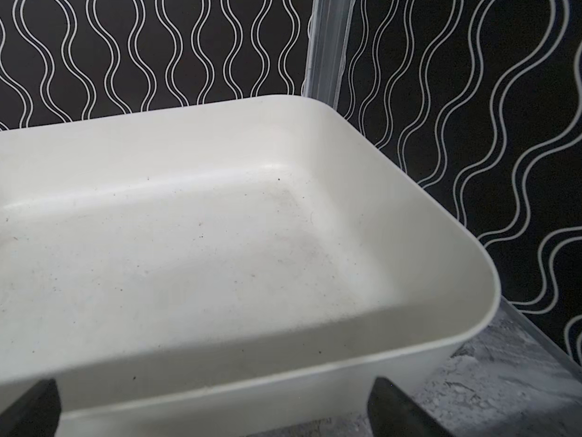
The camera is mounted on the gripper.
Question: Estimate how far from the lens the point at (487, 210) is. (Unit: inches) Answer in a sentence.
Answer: The distance from the camera to the point at (487, 210) is 12.5 inches.

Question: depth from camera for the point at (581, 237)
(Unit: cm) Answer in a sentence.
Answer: The point at (581, 237) is at a depth of 26.2 centimetres.

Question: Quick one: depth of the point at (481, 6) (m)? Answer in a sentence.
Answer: From the lens, the point at (481, 6) is about 0.286 metres away.

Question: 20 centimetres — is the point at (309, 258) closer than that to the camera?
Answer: no

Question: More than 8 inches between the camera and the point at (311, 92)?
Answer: yes

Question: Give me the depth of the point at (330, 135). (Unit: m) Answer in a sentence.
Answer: The point at (330, 135) lies at roughly 0.305 metres from the camera.

